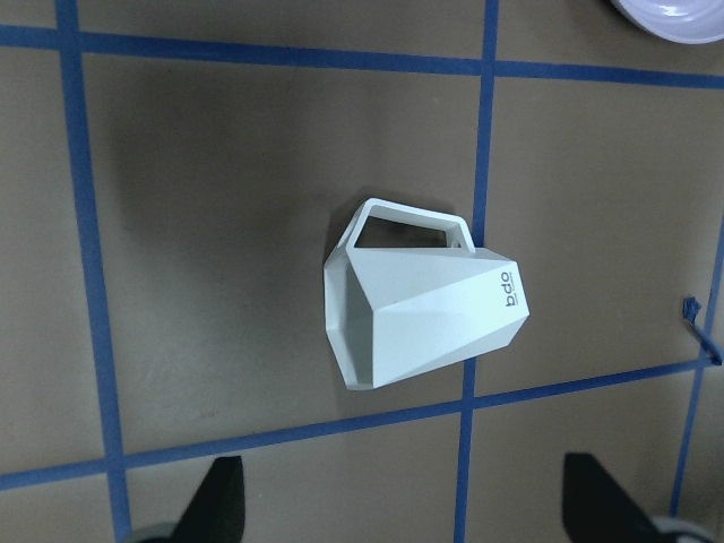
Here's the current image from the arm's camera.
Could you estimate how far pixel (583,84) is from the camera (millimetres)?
362 millimetres

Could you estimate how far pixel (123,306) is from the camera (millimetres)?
300 millimetres

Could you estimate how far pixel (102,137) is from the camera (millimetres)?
276 millimetres

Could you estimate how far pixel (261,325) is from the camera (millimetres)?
329 millimetres

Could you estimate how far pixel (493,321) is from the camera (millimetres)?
305 millimetres

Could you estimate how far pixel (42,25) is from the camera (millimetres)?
256 millimetres

